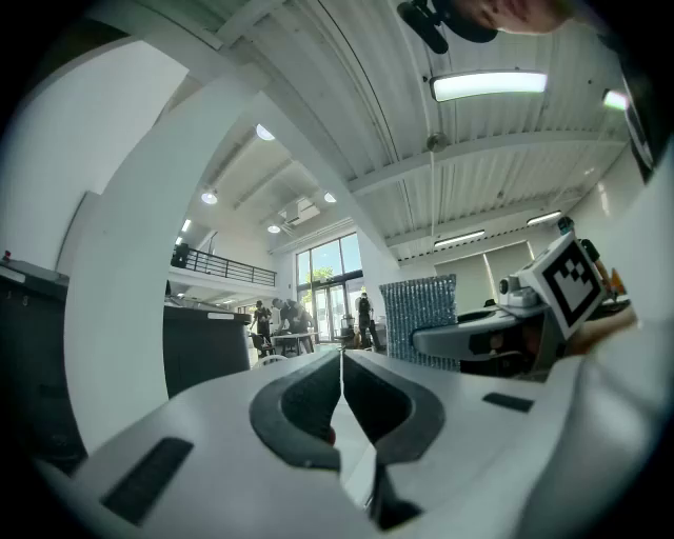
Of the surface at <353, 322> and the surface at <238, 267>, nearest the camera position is the surface at <353, 322>.
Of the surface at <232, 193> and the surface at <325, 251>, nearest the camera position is the surface at <232, 193>.
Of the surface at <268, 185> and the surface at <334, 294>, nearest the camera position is the surface at <268, 185>.
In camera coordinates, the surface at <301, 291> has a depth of seven hundred thirteen centimetres.
